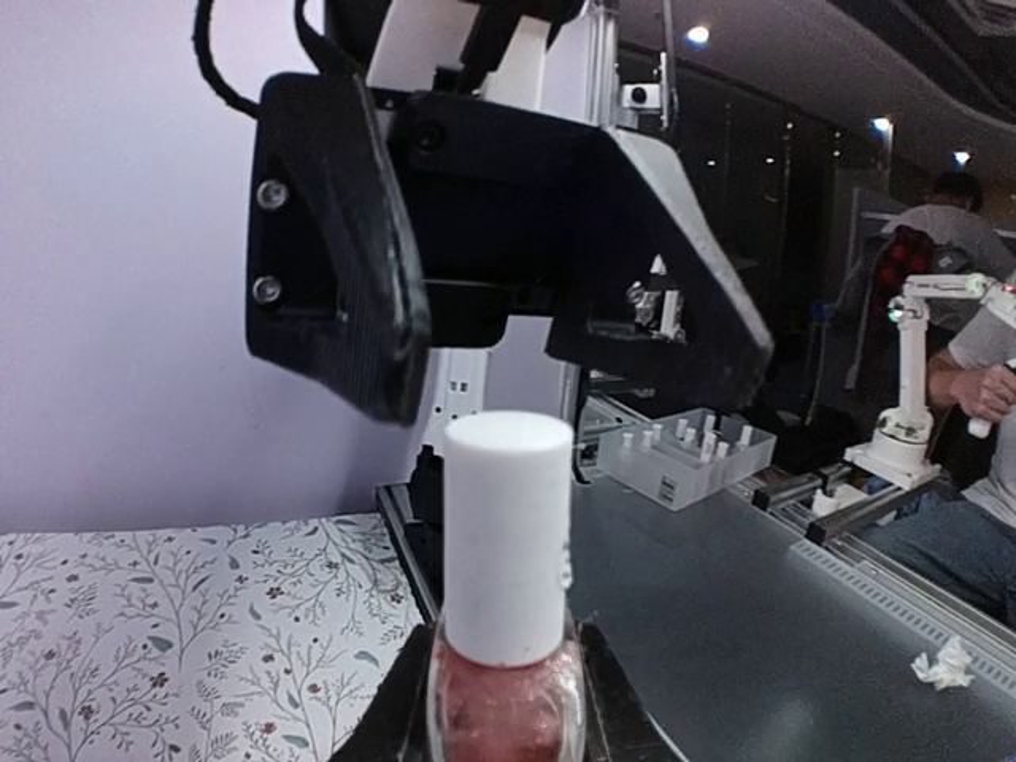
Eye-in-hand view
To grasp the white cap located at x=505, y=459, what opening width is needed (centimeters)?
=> 1.5
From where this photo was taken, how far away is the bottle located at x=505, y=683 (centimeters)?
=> 6.2
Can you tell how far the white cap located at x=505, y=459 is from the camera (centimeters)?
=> 5.8
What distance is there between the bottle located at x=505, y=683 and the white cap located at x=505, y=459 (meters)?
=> 0.031
